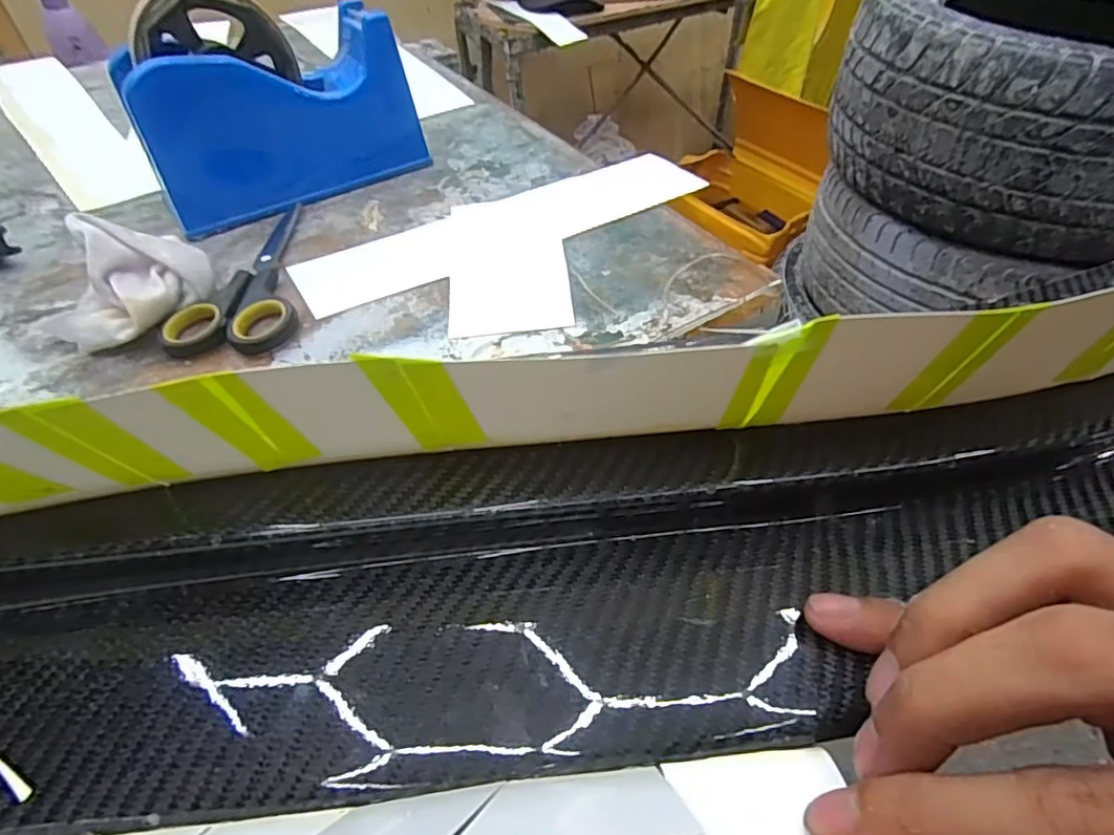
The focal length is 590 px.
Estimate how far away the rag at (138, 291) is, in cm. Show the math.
Edge pixels: (67, 227), (212, 264)
Real size ≈ 7.2 cm
Size in the image = √((212 − 67)² + (264 − 227)²) = 150 px
Depth = focal length × real size / size in the image = 590 × 7.2 / 150 = 28.3 cm
